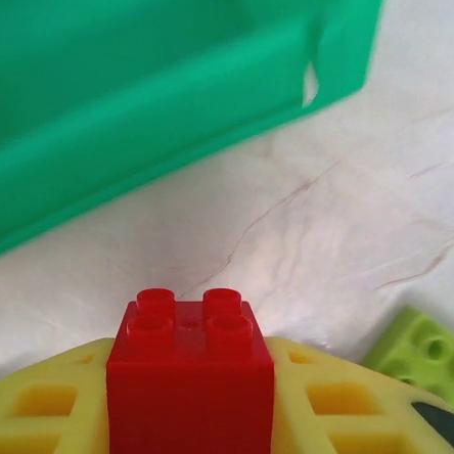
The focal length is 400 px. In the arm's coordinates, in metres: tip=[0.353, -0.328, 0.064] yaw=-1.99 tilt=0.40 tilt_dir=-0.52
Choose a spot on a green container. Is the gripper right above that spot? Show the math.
Green container: pixel (35, 90)
Where the gripper would land: (190, 361)
Error right in the picture: about -0.047 m
Error up in the picture: about 0.071 m
Picture right, in the arm's axes = (cos(yaw), sin(yaw)) = (cos(-1.99), sin(-1.99)) = (-0.407, -0.913)
Picture up, in the arm's axes = (-sin(yaw), cos(yaw)) = (0.913, -0.407)
Move = error right * picture right + error up * picture up = -0.047 * (-0.407, -0.913) + 0.071 * (0.913, -0.407) = (0.084, 0.014) m
Target = tip + move = (0.353, -0.328) + (0.084, 0.014) = (0.437, -0.314) m
Length of the move = sqrt(0.084^2 + 0.014^2) = 0.085 m
Lined up (within 0.02 m)? 0.085 >= 0.02, so no
